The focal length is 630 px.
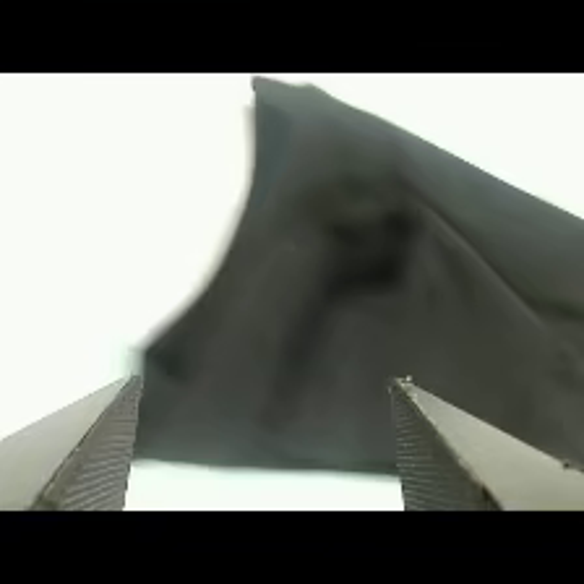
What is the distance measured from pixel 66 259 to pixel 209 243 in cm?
6.7

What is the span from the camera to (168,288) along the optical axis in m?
0.30

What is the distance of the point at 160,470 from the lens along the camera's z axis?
0.32 m

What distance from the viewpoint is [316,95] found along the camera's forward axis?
307mm

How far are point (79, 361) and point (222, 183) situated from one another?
0.349 feet

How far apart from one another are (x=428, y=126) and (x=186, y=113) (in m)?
0.13

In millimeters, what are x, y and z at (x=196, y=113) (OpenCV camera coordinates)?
(-34, -86, 285)

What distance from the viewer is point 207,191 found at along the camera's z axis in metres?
0.29

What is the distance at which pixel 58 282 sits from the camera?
0.28m

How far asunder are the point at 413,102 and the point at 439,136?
2.5cm

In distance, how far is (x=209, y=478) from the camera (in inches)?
13.10

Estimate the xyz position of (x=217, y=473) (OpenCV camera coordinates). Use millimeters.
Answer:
(-29, 91, 334)

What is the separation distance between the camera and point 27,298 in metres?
0.28

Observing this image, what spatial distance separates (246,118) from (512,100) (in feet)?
0.53

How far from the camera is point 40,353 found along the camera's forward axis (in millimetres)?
281

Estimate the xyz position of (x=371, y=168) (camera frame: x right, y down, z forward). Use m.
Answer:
(0.052, -0.070, 0.328)

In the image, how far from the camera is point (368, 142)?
32.3cm

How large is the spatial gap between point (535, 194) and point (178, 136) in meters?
0.22
